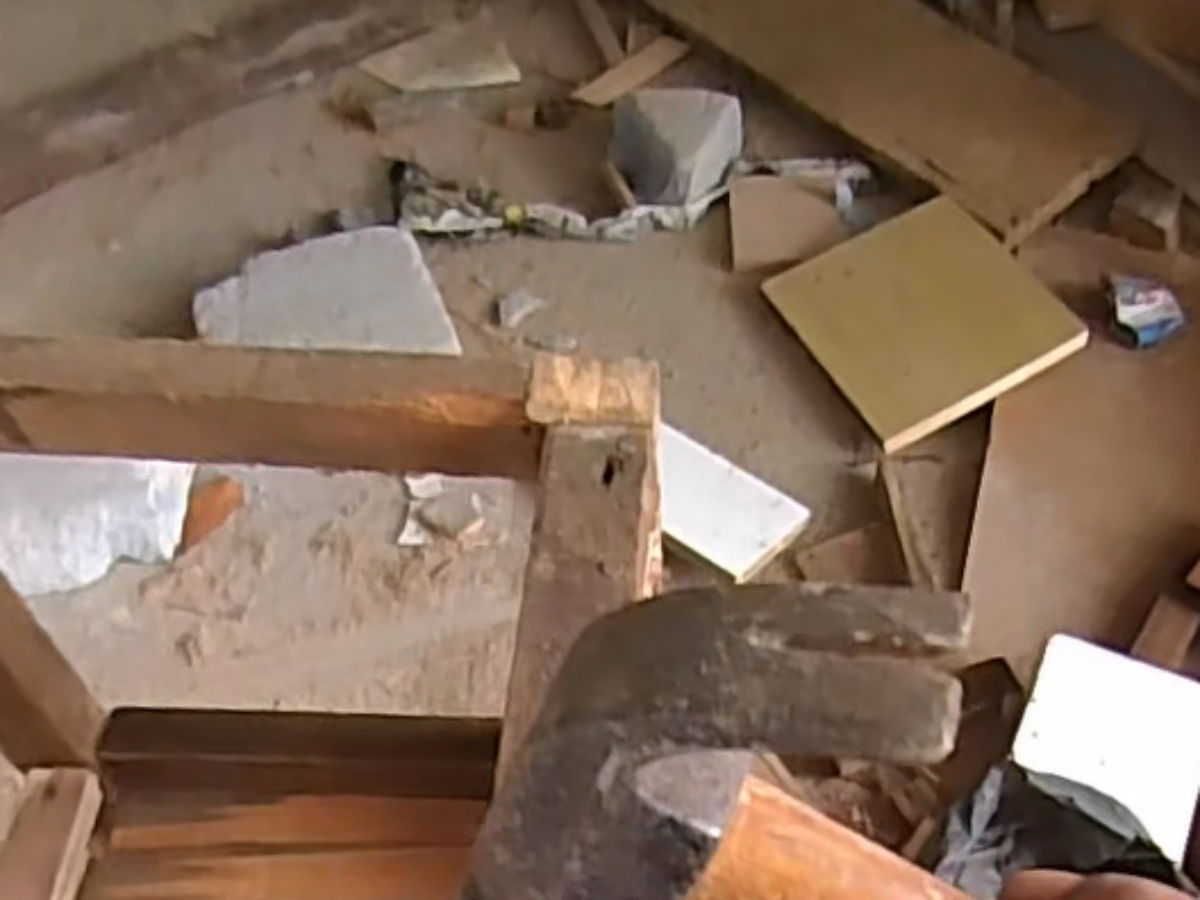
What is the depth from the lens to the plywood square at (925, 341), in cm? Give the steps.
Opposite edges: (762, 286), (1087, 339)
Real span across the view ≈ 29.1 cm
Apparent span = √((1087 − 762)² + (339 − 286)²) = 329 px
Focal length ≈ 1290 px
Distance from the camera = focal length × real span ÷ apparent span = 1290 × 29.1 ÷ 329 = 114.1 cm
